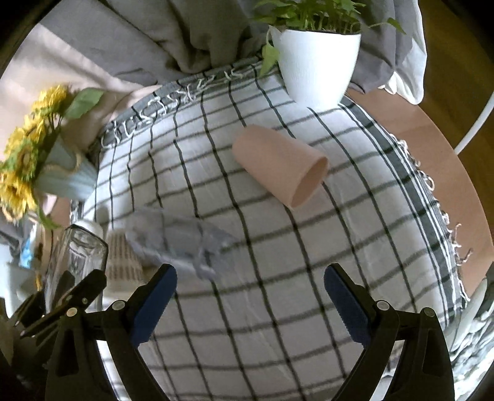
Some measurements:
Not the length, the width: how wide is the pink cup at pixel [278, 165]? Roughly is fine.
7 centimetres
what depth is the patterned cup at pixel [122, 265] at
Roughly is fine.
20 centimetres
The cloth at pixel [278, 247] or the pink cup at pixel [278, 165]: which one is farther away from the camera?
the cloth
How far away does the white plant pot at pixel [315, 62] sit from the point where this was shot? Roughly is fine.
19 centimetres
